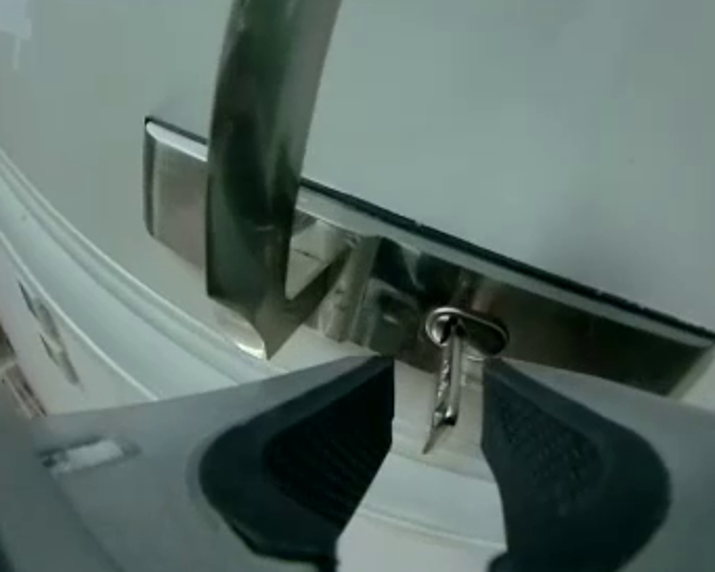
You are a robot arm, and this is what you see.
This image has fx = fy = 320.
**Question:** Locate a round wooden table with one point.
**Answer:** Not in frame.

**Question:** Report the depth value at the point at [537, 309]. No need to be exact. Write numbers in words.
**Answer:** Eleven centimetres.

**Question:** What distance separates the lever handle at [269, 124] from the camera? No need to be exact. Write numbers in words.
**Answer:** Six centimetres.

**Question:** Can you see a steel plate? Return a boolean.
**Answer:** True

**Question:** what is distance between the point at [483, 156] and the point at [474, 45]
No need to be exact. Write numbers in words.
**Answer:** Four centimetres.

